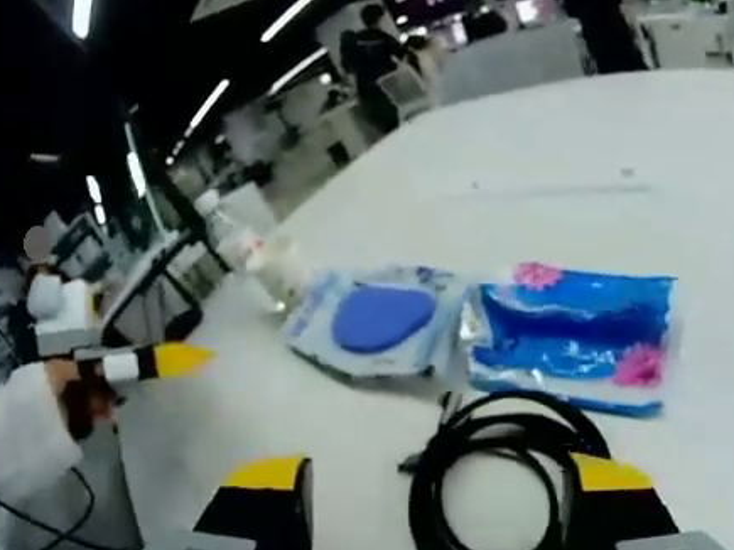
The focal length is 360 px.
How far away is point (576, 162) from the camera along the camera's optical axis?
36.8 cm

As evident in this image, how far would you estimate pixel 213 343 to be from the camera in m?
0.50

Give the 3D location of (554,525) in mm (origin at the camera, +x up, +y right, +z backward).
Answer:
(-117, 83, -119)

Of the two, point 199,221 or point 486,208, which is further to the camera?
point 199,221

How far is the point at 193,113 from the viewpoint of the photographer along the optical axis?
13.601 ft

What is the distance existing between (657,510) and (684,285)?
198 millimetres

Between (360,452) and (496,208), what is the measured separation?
0.29m

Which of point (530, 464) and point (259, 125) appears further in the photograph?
point (259, 125)

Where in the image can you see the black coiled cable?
(505, 493)

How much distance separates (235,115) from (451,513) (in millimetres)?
5101

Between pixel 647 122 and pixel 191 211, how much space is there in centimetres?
89.6

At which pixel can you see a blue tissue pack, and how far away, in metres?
[572,338], 0.187 metres

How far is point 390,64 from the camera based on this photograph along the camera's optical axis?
9.030ft

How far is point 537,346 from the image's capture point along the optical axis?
20.1 cm

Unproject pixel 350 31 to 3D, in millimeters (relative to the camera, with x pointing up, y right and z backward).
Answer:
(2334, -265, -2855)

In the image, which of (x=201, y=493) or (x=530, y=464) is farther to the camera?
(x=201, y=493)

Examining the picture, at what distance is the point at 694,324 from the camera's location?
150 millimetres

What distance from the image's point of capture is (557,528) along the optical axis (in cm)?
11.6

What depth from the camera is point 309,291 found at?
398 mm
